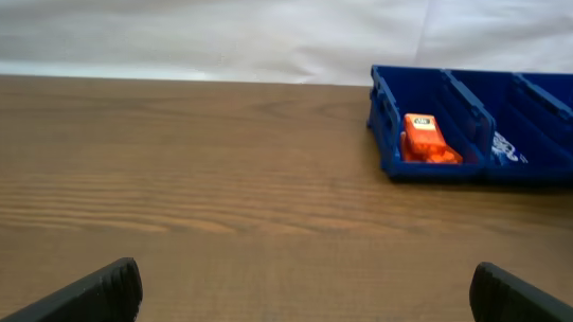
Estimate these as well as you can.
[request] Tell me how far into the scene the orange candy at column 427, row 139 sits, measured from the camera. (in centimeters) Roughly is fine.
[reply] 37 cm
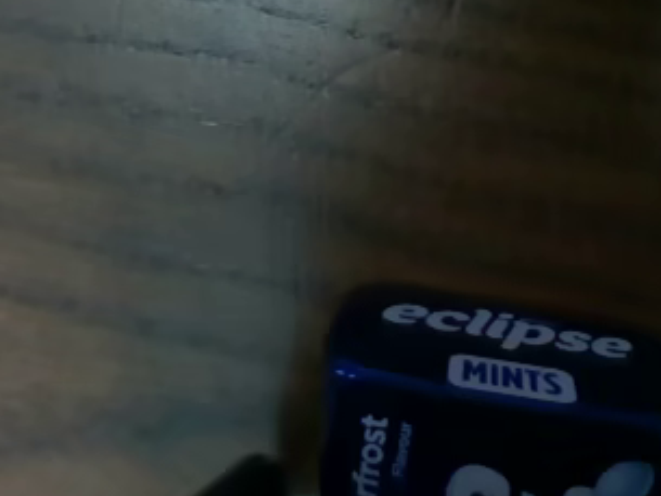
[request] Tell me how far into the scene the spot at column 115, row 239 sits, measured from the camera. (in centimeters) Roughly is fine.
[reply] 10 cm
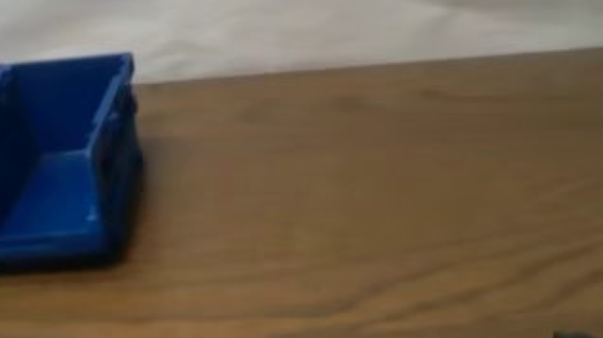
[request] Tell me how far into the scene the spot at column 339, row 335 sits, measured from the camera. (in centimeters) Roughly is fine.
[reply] 33 cm
